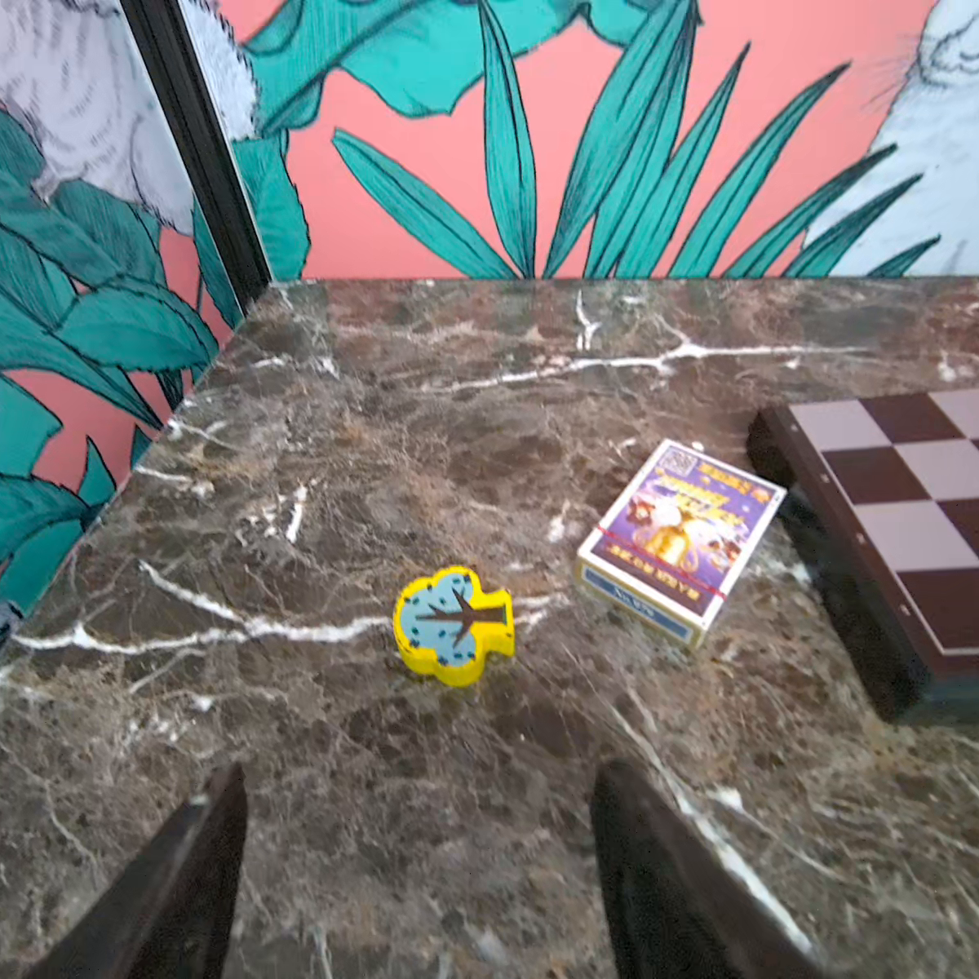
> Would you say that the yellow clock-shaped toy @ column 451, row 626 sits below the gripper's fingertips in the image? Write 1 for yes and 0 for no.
0
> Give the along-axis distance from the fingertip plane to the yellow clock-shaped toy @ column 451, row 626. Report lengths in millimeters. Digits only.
129
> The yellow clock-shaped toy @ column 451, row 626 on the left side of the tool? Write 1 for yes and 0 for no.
0
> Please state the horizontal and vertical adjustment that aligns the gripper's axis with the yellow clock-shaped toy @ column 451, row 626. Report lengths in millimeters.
18 to the right; 80 down
